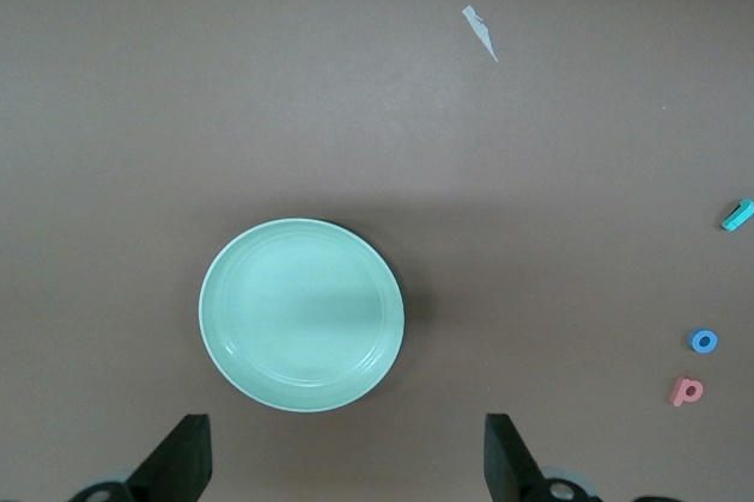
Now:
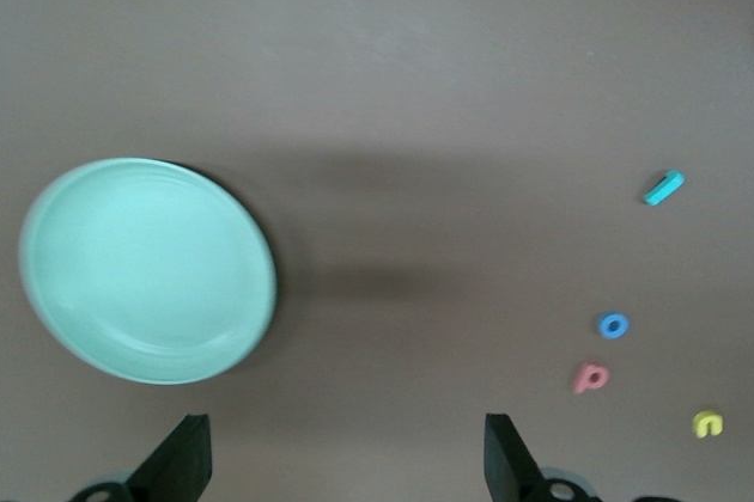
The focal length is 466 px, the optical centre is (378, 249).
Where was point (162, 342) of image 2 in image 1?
[303, 375]
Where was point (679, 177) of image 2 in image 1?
[752, 205]
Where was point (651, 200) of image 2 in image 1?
[729, 226]
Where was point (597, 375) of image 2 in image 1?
[693, 389]
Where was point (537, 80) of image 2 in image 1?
[620, 133]
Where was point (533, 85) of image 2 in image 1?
[616, 137]
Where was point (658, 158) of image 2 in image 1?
[731, 189]
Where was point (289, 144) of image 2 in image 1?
[412, 198]
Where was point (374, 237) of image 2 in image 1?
[485, 273]
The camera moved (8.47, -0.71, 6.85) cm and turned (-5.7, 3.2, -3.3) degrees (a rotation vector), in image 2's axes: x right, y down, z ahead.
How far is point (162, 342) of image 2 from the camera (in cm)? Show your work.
Match in image 1: (303, 375)
Lens distortion: small
Without the rotation = (303, 375) rotated by (5.7, -3.2, 3.3) degrees = (272, 322)
Parallax in x = 272 − 162 = 110 px
Pixels from centre = 272 − 378 = -106 px
Depth = (focal length × move right − pixels from centre × move ahead) ÷ parallax = (466 × 8.47 − (-106) × 6.85) ÷ 110 = (3947.02 − (-726.1)) ÷ 110 = 4673.12 ÷ 110 = 42.5 cm
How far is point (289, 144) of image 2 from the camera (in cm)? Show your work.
Match in image 1: (412, 198)
Lens distortion: small
Without the rotation = (412, 198) rotated by (5.7, -3.2, 3.3) degrees = (391, 152)
Parallax in x = 391 − 289 = 102 px
Pixels from centre = 391 − 378 = 13 px
Depth = (focal length × move right − pixels from centre × move ahead) ÷ parallax = (466 × 8.47 − 13 × 6.85) ÷ 102 = (3947.02 − 89.05) ÷ 102 = 3857.97 ÷ 102 = 37.8 cm
